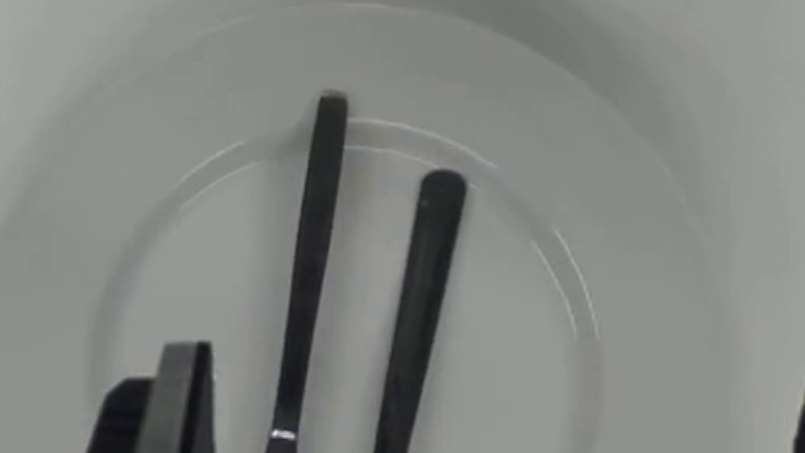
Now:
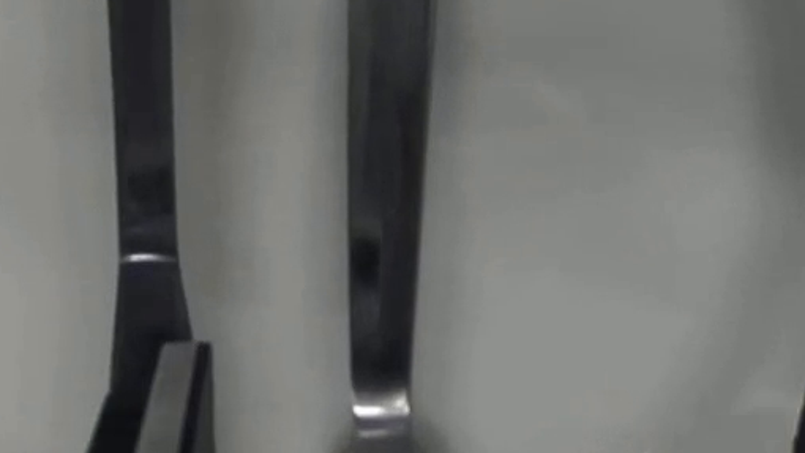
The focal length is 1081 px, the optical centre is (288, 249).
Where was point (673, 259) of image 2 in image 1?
out of view
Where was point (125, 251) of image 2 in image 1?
[271, 430]
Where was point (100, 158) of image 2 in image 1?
[262, 379]
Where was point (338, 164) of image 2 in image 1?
[375, 403]
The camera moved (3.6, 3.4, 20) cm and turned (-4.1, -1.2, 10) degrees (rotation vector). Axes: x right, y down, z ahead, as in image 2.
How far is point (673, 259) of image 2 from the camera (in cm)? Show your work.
Match in image 1: out of view, so can't triangulate
Depth ≈ 17.6 cm
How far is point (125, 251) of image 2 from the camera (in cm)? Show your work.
Match in image 1: (271, 430)
Lens distortion: small
Corrected for the turn = (271, 430) rotated by (4.1, 1.2, -10) degrees = (318, 350)
Shift in x = 318 - 125 = 193 px
Pixels from centre = 318 - 288 = 30 px
Depth = (focal length · move right - pixels from centre · move ahead) / shift = (1081 · 3.6 - 30 · 20) / 193 = (3891.6 - 600) / 193 = 3291.6 / 193 = 17.1 cm
